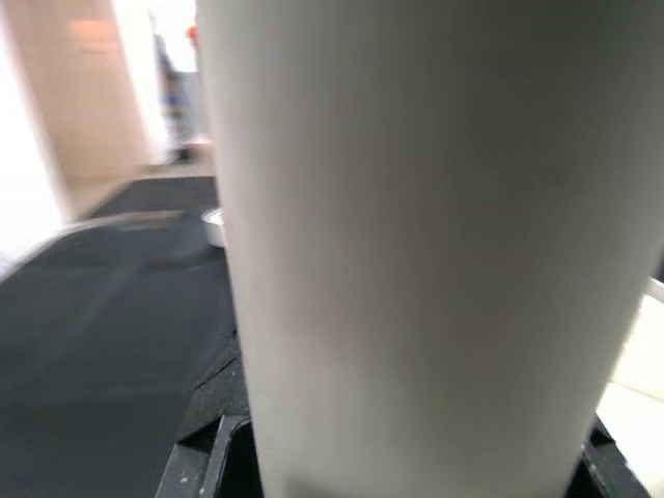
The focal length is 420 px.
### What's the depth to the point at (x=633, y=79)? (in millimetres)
39

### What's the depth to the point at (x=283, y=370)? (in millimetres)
59

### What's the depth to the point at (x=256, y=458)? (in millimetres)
63

